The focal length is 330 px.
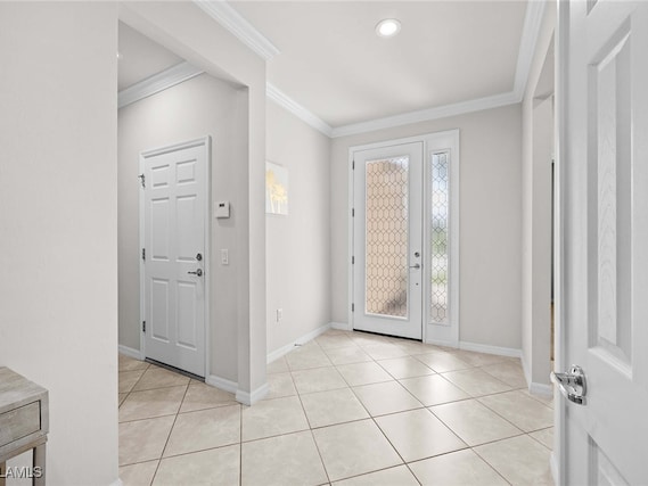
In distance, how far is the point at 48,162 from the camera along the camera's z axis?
1.33 meters

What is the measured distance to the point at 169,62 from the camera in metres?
2.73

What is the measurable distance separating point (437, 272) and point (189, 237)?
265 centimetres

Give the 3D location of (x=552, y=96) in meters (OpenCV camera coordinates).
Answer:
(1.73, -1.11, 2.44)

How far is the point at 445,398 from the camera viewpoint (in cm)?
245

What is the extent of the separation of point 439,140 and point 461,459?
3067 millimetres

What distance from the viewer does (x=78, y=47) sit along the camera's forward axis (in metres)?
1.41

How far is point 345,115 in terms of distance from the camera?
389 cm

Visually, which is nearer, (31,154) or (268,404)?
(31,154)

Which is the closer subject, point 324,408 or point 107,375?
point 107,375

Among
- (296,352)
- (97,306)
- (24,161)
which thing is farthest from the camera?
(296,352)

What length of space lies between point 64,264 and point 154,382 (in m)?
1.77

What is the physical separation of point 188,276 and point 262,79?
1.76 m

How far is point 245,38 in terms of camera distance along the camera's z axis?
2.33 m

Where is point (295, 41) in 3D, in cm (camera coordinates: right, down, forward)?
(-21, -151, 244)

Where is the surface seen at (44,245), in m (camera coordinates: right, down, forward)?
(-1.12, 0.01, 1.32)

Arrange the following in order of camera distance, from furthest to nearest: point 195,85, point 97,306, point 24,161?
point 195,85
point 97,306
point 24,161

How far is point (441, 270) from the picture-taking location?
3692mm

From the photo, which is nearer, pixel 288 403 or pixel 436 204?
pixel 288 403

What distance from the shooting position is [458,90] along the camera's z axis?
322cm

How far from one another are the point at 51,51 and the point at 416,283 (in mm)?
3529

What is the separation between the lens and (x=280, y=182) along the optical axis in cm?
340

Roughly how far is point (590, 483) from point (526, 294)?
2.44m
